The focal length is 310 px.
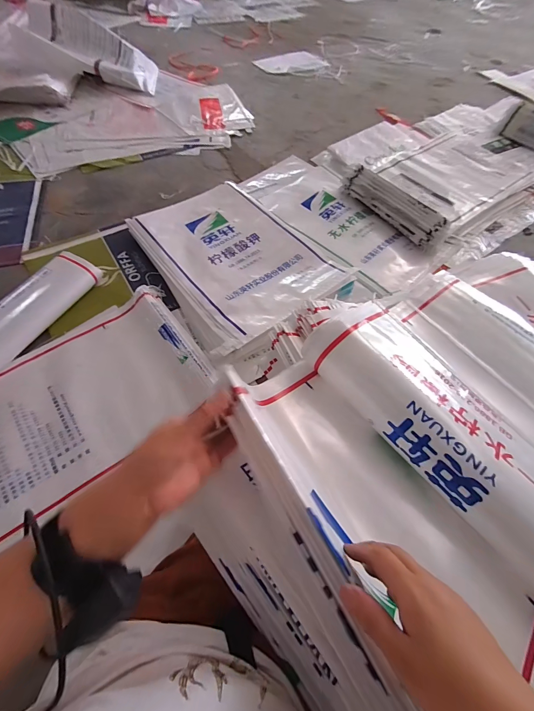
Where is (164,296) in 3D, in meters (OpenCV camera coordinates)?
(-0.369, -0.211, 1.125)

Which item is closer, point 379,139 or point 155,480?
point 155,480

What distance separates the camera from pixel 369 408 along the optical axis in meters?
0.500

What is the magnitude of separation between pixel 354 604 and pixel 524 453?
416 millimetres

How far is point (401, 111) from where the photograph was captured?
2.152 metres

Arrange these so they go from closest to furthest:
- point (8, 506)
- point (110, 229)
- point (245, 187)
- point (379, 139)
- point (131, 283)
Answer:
1. point (8, 506)
2. point (131, 283)
3. point (110, 229)
4. point (245, 187)
5. point (379, 139)

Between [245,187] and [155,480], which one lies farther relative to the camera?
[245,187]

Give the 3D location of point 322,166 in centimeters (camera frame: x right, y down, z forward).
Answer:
(28.8, -98.5, 161.7)

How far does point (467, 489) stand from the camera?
42.7 centimetres

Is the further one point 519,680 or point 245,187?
point 245,187

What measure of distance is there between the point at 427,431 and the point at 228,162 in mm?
1696

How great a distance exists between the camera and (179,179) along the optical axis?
153.9cm

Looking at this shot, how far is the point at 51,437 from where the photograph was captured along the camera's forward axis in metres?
0.857

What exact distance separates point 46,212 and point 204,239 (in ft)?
2.456

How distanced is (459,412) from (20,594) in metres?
0.578

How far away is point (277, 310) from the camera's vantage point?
1.028 m

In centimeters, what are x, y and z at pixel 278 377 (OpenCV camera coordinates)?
(2.1, 4.1, 56.6)

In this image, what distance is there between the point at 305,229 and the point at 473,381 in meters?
0.925

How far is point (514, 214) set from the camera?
4.878 feet

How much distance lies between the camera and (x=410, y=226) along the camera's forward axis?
4.342 ft

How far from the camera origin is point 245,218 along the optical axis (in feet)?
4.277

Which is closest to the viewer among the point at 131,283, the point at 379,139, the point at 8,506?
the point at 8,506

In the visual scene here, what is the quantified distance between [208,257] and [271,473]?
98.8 cm
